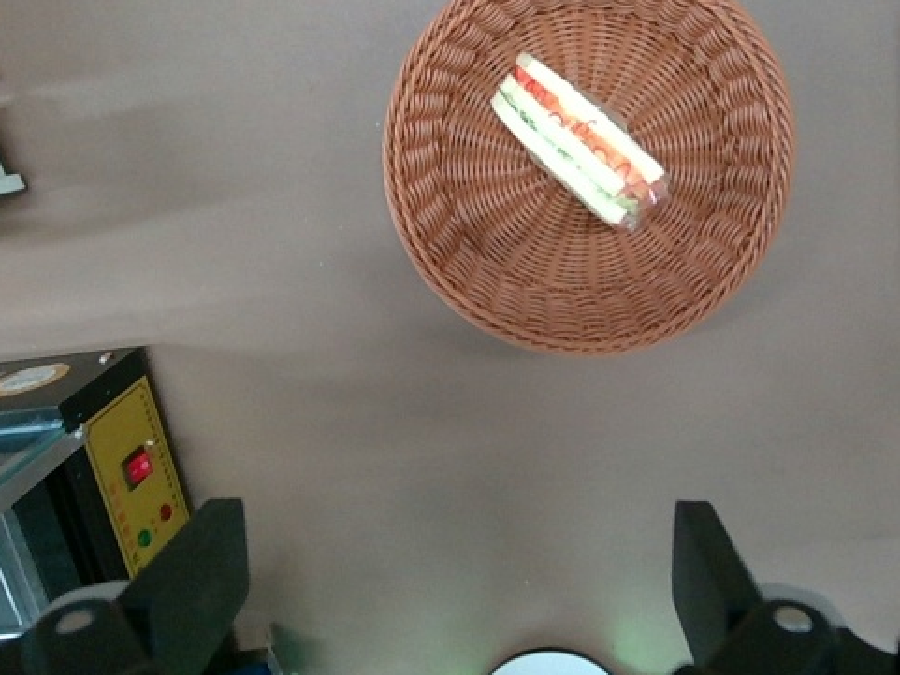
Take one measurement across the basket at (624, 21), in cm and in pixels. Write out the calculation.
Actual span ≈ 28.8 cm
Edges: (384, 149), (792, 149)
Span in the image = 792 − 384 = 408 px
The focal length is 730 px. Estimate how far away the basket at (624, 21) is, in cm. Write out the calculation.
Distance = focal length × actual span / span in the image = 730 × 28.8 / 408 = 51.5 cm
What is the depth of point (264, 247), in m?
0.598
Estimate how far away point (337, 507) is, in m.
0.667
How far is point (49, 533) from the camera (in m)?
0.516
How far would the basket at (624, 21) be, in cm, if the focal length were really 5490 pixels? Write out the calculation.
Distance = focal length × actual span / span in the image = 5490 × 28.8 / 408 = 387.5 cm
